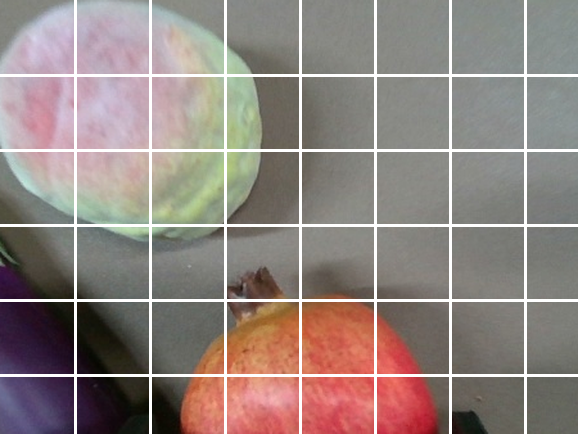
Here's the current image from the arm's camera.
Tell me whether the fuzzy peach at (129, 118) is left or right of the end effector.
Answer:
left
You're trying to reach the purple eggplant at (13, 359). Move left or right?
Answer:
left
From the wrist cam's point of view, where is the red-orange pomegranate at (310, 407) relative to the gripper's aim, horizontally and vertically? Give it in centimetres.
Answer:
right: 0.4 centimeters; up: 2.4 centimeters
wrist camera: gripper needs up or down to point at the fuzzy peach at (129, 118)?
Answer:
up
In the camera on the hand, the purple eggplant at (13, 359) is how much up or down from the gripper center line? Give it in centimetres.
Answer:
up: 2.3 centimeters
